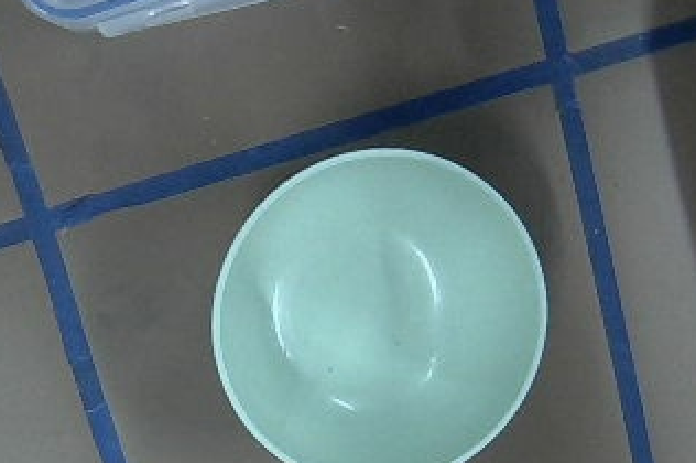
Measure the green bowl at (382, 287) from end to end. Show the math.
Actual span ~ 13.5 cm
Edge pixels: (258, 439), (501, 196)
Span in the image = sqrt((501 - 258)**2 + (439 - 196)**2) = 344 px
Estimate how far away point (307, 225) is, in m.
0.436
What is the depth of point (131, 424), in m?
0.459
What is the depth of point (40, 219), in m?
0.442
